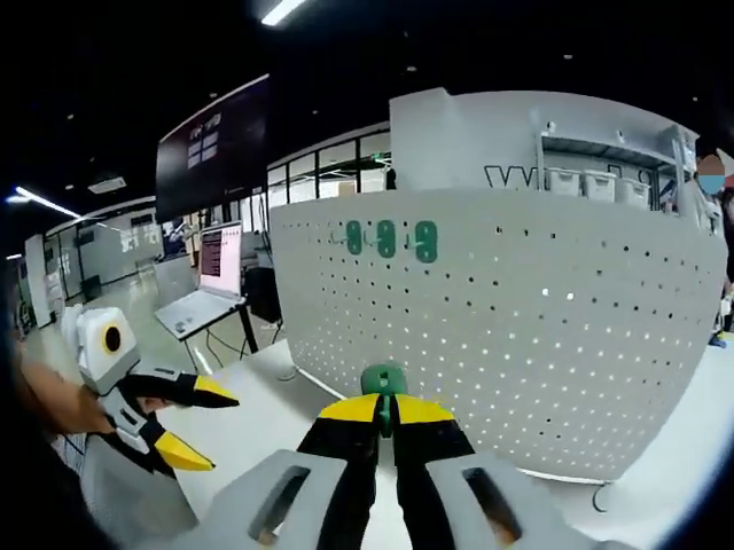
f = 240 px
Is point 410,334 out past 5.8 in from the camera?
Yes

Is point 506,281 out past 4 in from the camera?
Yes

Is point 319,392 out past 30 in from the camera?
No

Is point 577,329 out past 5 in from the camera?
Yes

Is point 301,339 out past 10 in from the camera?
Yes

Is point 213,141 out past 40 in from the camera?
No

